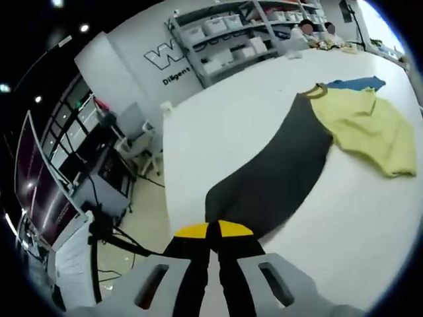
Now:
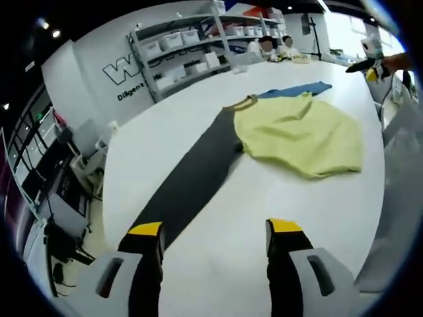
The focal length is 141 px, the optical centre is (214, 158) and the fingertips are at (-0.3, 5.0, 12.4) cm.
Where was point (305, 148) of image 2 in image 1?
[381, 146]
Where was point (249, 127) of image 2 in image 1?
[331, 118]
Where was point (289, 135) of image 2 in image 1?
[366, 130]
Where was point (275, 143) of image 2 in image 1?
[357, 137]
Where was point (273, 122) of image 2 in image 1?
[351, 115]
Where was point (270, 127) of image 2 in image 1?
[350, 120]
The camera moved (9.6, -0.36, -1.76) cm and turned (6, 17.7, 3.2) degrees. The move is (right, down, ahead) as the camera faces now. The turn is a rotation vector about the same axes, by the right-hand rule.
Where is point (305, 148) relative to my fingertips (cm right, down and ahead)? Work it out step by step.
Match in image 1: (381, 146)
Lens distortion: too large to triangulate
Estimated depth ≈ 22.8 cm
Right of the camera ≈ 17.5 cm
Down from the camera ≈ -1.9 cm
Offset = (right, down, depth) - fingertips = (17.5, -1.9, 22.8) - (-0.3, 5.0, 12.4) = (17.8, -6.9, 10.4) cm
Between the fingers? no
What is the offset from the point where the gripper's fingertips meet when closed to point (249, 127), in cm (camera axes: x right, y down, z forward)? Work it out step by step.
Match in image 1: (331, 118)
Lens distortion: too large to triangulate
Estimated depth ≈ 32.2 cm
Right of the camera ≈ 8.4 cm
Down from the camera ≈ -7.4 cm
Offset = (right, down, depth) - fingertips = (8.4, -7.4, 32.2) - (-0.3, 5.0, 12.4) = (8.7, -12.4, 19.8) cm
Between the fingers? no
